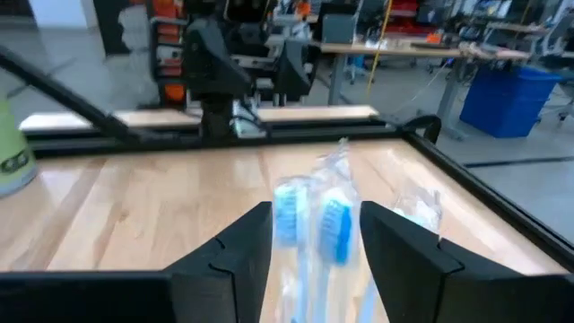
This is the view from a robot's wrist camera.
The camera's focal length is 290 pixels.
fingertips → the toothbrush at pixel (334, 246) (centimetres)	2.4
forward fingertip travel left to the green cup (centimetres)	24.4
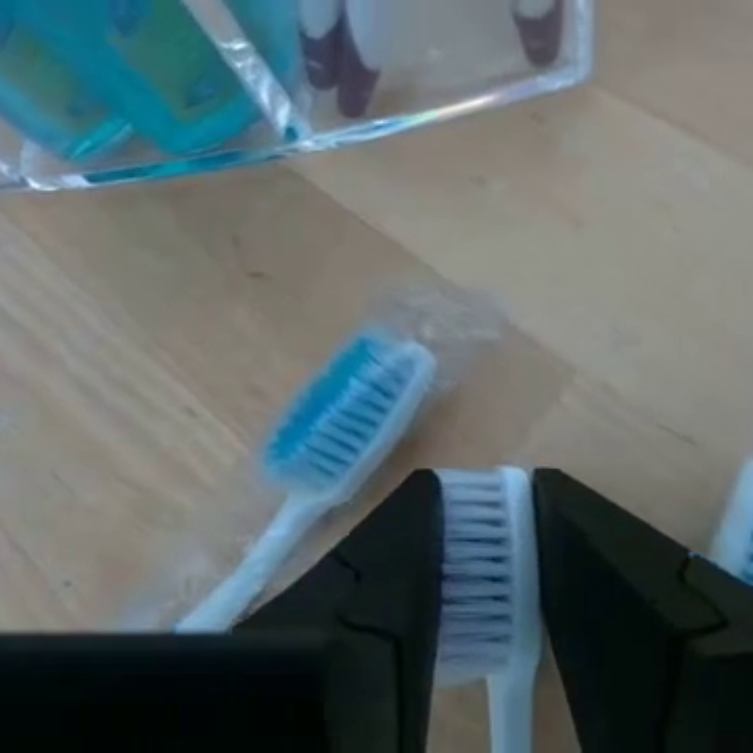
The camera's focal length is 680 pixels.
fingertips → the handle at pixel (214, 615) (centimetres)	5.0
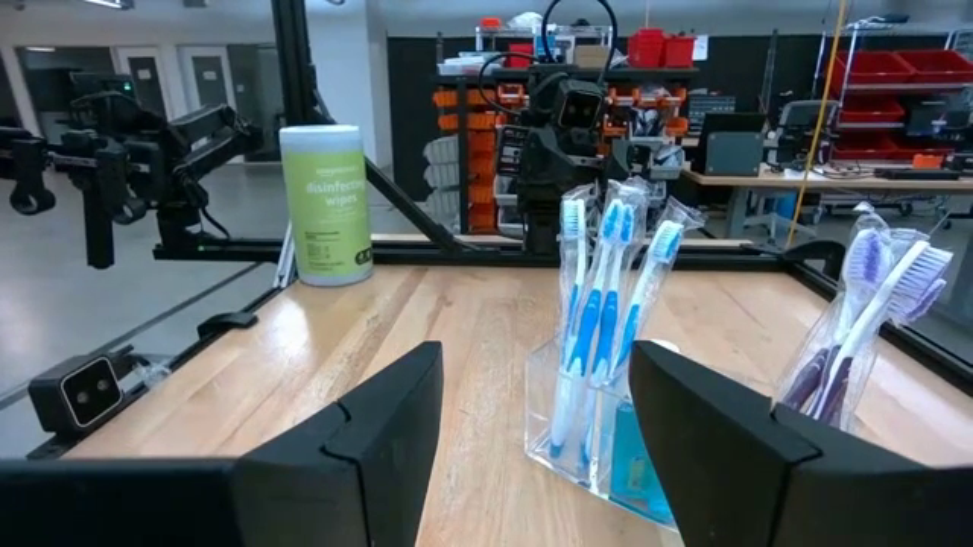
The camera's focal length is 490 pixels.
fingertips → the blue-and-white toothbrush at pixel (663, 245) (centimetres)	26.1
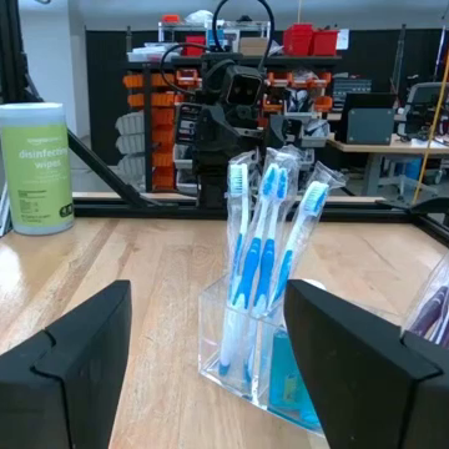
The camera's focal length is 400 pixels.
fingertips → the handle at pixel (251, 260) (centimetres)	23.6
